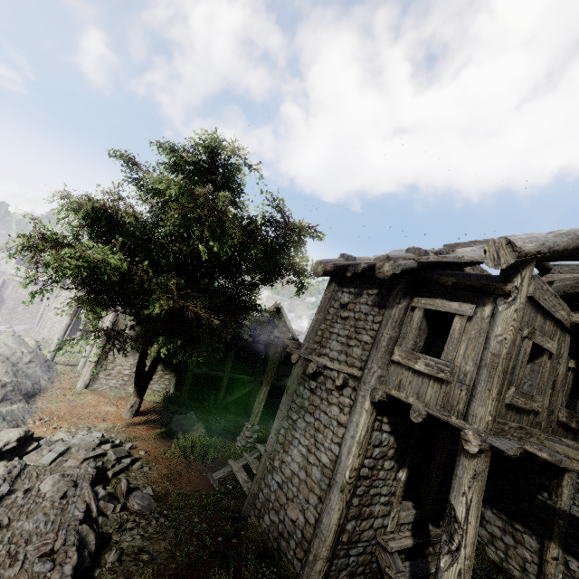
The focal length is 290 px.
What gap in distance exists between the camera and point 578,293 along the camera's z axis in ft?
20.5

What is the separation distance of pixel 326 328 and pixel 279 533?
514 cm

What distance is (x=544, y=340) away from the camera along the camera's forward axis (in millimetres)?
5574

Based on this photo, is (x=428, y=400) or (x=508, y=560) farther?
(x=508, y=560)

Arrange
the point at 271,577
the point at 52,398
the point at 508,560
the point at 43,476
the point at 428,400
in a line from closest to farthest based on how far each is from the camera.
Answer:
the point at 428,400, the point at 271,577, the point at 508,560, the point at 43,476, the point at 52,398

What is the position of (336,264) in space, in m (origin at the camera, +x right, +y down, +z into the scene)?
(1.37, -0.73, 8.53)

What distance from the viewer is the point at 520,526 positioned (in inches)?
287

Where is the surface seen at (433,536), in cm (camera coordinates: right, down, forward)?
(369, 632, 739)

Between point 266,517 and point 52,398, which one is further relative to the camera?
point 52,398

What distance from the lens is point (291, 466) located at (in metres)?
7.46

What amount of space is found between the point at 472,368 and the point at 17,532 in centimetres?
942

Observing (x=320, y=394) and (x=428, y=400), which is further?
(x=320, y=394)

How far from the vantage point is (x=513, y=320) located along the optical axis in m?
5.01

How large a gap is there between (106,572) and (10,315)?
1818 inches

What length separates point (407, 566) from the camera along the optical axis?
21.3ft

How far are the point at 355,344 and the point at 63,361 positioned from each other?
2389cm

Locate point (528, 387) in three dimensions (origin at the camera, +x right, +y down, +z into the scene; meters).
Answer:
(4.75, 1.95, 5.75)

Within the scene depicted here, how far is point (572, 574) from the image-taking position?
6402 millimetres

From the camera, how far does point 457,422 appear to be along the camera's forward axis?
4945mm

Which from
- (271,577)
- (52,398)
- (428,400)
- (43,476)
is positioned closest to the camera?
(428,400)

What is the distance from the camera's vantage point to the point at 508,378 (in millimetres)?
5133

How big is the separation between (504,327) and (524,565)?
6666 mm

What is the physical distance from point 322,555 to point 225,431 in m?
10.3
